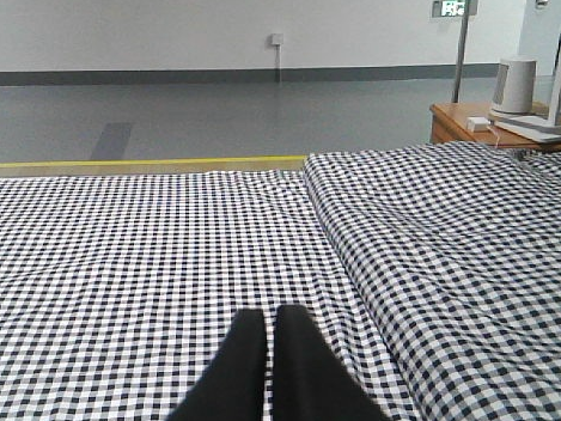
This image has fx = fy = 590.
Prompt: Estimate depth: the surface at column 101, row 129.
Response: Around 356.7 centimeters.

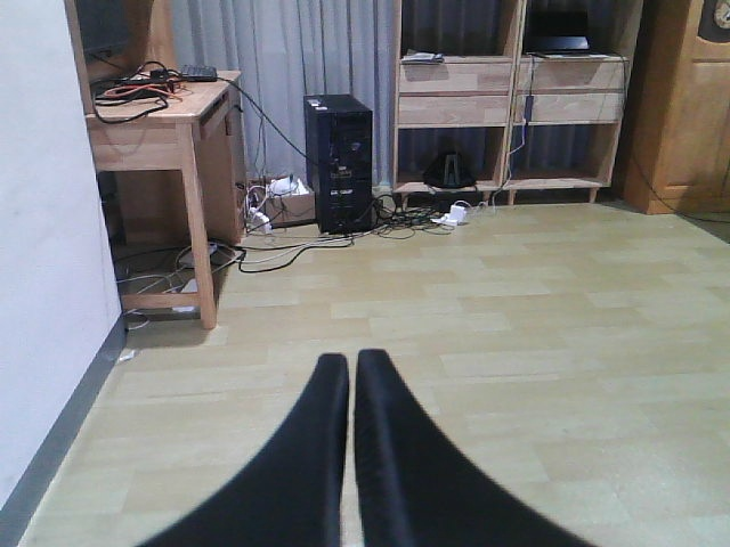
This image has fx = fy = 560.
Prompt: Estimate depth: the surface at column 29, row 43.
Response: Around 116.4 centimeters.

